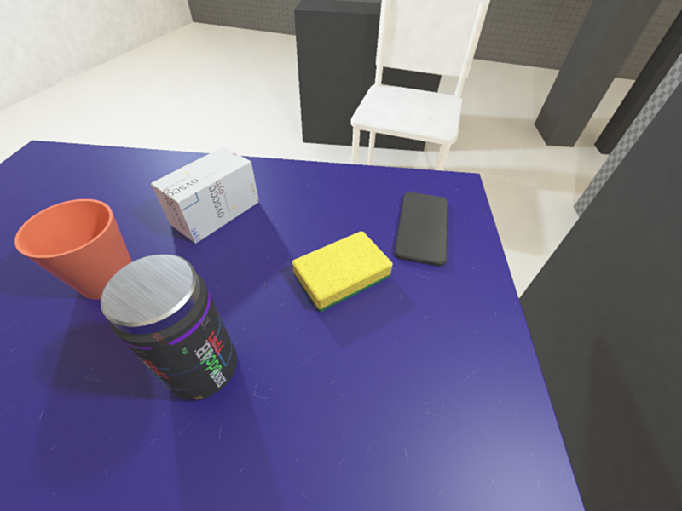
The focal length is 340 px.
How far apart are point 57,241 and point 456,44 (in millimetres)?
1584

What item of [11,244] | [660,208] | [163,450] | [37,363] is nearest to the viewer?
[163,450]

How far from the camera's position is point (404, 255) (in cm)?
46.1

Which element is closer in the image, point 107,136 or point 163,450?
point 163,450

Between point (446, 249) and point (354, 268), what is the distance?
5.64 inches

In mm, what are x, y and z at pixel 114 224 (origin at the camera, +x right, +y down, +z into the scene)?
(-254, -35, 377)

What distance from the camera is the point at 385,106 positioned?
4.891ft

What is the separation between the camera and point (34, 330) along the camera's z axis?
381 millimetres

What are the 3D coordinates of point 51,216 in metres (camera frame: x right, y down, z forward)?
(-0.330, -0.044, 0.383)

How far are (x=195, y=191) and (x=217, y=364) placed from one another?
23.4 centimetres

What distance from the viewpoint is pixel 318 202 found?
543mm

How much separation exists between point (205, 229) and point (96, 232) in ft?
0.42

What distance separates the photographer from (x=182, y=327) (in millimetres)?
247

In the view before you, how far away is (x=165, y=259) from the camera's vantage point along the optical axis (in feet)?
0.87

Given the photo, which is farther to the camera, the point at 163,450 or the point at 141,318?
the point at 163,450

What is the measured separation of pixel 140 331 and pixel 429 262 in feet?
1.13

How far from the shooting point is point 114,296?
9.48 inches

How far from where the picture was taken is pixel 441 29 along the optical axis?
140.2 cm

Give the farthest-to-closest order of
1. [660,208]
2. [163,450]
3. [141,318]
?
[660,208] → [163,450] → [141,318]

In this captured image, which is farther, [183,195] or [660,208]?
[660,208]

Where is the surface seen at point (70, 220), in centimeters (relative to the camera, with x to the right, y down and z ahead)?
(-32.0, -4.2, 39.7)

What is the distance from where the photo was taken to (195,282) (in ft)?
0.83

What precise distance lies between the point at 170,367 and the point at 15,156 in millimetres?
619
